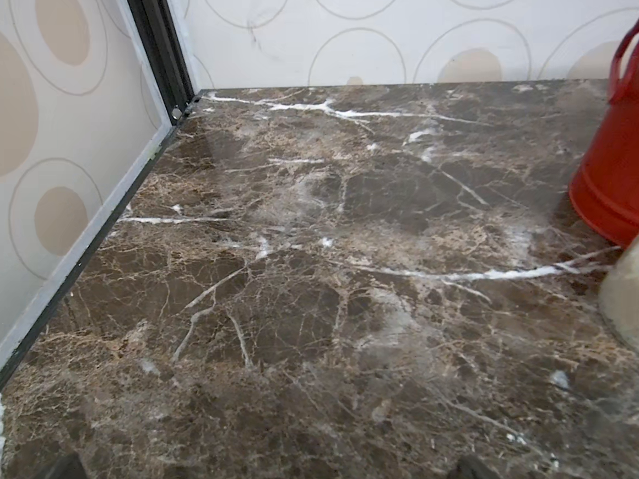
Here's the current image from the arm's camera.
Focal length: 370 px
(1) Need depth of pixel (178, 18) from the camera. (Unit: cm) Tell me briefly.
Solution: Its depth is about 40.8 cm.
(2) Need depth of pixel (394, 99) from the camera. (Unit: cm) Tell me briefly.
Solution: Its depth is about 36.6 cm.
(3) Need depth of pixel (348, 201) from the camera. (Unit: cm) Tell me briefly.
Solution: Its depth is about 27.8 cm.
